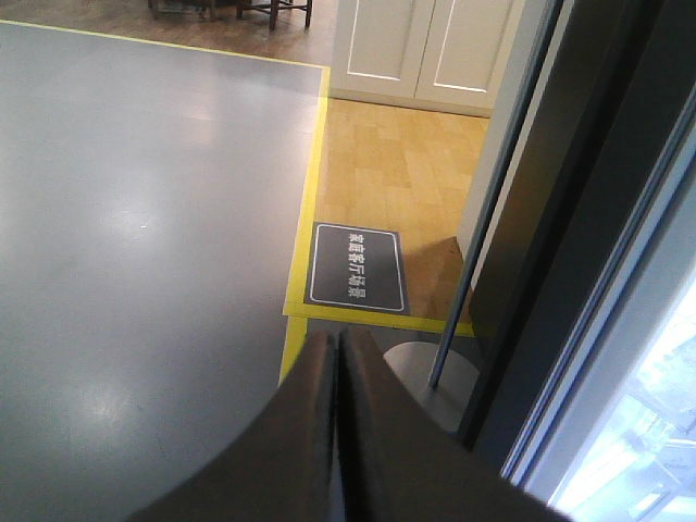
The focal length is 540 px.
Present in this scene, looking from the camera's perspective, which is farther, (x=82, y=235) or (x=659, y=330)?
(x=82, y=235)

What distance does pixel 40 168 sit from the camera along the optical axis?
2.028 metres

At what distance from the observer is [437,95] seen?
3117mm

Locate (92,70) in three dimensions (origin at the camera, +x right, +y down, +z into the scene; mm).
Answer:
(-1354, -936, 3017)

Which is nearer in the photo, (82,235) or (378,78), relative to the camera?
(82,235)

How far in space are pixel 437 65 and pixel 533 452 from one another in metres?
2.826

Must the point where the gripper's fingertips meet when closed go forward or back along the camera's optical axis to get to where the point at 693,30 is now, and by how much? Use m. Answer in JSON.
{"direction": "forward", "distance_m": 0.184}

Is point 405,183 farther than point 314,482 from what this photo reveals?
Yes

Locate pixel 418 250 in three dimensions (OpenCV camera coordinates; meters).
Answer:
(0.281, 0.044, 1.831)

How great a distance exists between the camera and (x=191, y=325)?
1.412 metres

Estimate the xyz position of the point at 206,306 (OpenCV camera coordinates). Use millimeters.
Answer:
(-357, 189, 1480)

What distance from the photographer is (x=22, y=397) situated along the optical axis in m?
1.174

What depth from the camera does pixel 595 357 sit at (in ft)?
1.382

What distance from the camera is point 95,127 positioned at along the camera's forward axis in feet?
7.803

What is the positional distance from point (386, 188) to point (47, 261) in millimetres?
1250

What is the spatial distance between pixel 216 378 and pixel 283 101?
197.1cm

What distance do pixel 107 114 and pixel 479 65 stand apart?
197.2 centimetres

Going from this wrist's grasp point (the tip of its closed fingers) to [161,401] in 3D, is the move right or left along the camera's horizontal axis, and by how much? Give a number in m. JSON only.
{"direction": "left", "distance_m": 0.388}

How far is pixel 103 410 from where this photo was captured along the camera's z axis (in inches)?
46.00

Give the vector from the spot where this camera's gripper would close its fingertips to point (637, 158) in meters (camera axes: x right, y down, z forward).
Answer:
(0.193, -0.081, 0.225)

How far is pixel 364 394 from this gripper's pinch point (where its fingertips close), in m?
0.032

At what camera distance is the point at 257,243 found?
5.776 ft

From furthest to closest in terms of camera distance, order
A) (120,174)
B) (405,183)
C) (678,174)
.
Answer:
(405,183) → (120,174) → (678,174)

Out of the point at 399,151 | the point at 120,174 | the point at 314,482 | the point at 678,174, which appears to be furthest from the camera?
the point at 399,151

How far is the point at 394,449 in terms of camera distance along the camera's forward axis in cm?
7.3

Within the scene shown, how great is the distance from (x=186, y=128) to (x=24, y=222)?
939mm

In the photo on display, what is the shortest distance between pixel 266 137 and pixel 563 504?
2.095 meters
